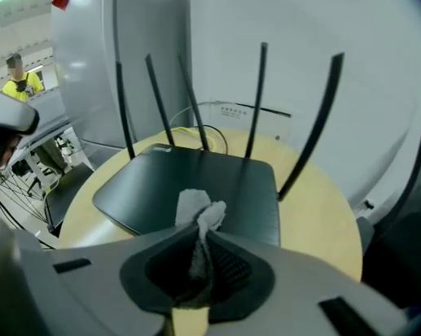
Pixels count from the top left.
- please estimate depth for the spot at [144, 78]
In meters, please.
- Around 0.348m.
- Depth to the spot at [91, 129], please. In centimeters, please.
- Around 37.5cm.
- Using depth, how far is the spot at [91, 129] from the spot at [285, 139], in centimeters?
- Around 77.2cm.
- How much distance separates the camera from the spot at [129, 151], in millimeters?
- Around 211mm.
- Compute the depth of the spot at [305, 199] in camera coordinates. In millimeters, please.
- Around 205mm.
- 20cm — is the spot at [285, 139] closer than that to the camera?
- No.
